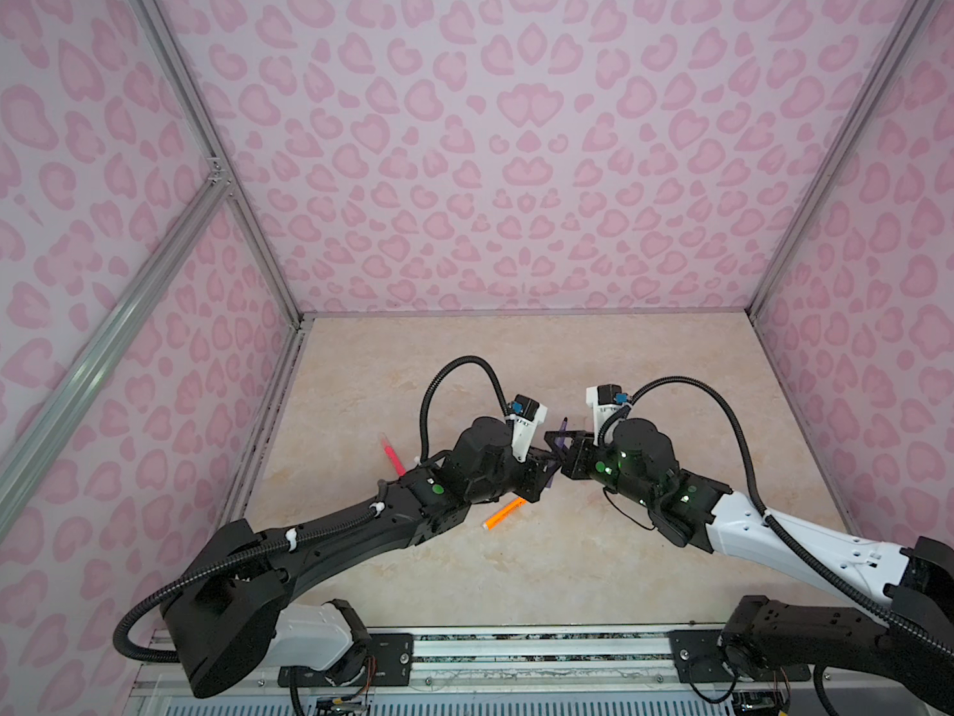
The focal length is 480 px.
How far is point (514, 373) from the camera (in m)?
1.117
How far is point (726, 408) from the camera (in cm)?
67.7
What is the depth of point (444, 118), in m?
0.902
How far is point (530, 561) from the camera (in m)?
0.848
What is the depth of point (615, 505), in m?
0.696
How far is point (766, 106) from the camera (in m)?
0.884
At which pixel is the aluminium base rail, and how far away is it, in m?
(444, 659), 0.761 m
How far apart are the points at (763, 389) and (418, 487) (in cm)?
85.2
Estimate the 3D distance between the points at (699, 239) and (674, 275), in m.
0.107
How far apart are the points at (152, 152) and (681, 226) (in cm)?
101.5
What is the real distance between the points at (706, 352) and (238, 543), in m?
1.042
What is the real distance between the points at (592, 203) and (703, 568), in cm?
74.1
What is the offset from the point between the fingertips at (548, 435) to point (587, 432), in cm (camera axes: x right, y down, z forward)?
5.0, -1.7, -7.5
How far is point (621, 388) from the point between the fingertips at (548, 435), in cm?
14.7
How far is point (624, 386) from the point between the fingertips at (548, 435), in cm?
15.4
